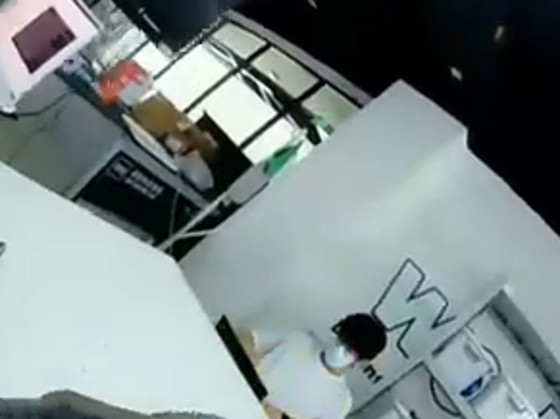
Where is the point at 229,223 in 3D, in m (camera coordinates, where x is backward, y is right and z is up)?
(-3.442, -0.425, -0.124)

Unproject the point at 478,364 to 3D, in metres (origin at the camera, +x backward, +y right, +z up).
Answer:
(-2.116, 1.221, -0.896)

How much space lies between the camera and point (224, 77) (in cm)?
492.6

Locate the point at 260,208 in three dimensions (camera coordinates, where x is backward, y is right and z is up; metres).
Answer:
(-3.422, -0.161, 0.007)

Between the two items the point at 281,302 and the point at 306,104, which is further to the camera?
the point at 306,104

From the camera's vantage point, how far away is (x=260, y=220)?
132.70 inches

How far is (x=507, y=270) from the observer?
2567 millimetres

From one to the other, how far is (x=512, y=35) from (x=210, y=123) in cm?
310.6

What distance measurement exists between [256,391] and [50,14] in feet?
3.760

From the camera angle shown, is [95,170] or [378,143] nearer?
[95,170]

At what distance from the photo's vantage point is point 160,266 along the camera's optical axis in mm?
1202

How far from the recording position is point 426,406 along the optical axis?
2.328 metres

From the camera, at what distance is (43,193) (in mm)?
850

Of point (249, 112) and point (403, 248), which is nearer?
point (403, 248)

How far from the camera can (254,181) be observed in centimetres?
338.0

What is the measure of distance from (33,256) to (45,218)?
0.163 metres

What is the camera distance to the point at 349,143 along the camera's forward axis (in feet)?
11.327

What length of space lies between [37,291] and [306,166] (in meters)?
3.010

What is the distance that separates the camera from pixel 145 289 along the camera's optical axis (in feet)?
3.232

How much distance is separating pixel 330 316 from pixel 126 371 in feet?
7.608

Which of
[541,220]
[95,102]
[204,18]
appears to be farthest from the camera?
[541,220]

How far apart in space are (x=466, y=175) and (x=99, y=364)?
9.881 ft

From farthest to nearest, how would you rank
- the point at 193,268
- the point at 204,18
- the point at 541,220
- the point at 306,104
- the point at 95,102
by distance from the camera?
the point at 306,104, the point at 193,268, the point at 541,220, the point at 95,102, the point at 204,18
